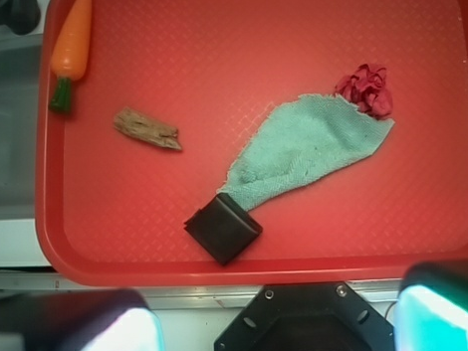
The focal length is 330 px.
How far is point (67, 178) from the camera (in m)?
0.28
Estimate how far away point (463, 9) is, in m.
0.30
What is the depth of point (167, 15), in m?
0.29
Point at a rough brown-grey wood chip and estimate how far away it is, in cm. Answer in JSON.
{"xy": [147, 130], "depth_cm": 27.1}
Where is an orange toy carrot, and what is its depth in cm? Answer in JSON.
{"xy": [71, 39], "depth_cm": 27.4}
